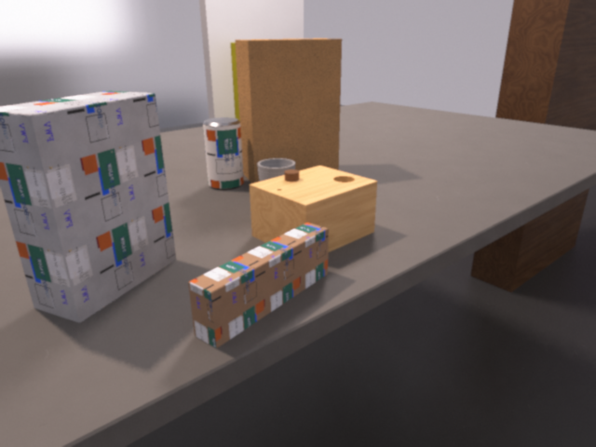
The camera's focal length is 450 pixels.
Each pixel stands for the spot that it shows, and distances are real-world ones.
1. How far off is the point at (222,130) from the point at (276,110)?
0.102m
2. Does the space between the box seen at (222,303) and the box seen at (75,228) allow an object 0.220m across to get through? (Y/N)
N
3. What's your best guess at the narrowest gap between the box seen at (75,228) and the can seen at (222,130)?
0.255m
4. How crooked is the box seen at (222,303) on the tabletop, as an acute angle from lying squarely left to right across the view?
51 deg
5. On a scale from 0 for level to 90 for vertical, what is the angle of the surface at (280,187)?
0 deg
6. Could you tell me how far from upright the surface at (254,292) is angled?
0 deg
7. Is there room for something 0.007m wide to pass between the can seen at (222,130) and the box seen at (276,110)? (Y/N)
Y
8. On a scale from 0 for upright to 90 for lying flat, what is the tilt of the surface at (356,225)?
0 deg
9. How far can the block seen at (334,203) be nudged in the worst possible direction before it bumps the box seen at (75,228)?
0.115m
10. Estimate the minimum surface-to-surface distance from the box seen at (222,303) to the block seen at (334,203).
0.012m
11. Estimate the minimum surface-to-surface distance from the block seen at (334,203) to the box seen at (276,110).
0.156m
